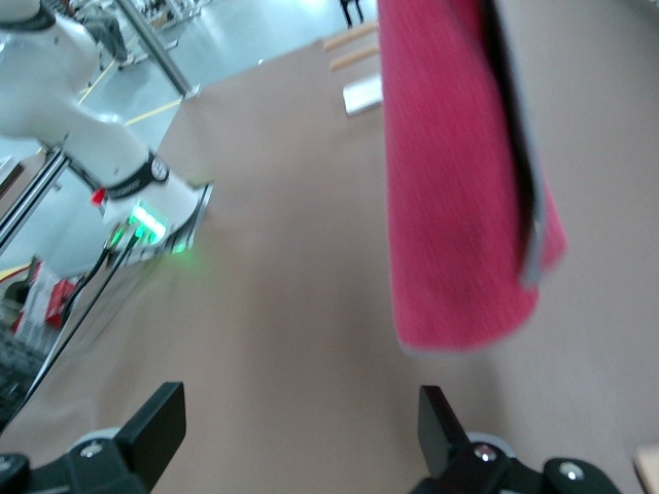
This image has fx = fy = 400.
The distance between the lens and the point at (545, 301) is 45.5 cm.
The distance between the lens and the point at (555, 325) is 43.4 cm.
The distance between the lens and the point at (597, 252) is 46.7 cm.
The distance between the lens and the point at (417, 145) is 20.9 cm.
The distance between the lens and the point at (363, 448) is 43.1 cm.
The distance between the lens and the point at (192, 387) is 56.5 cm.
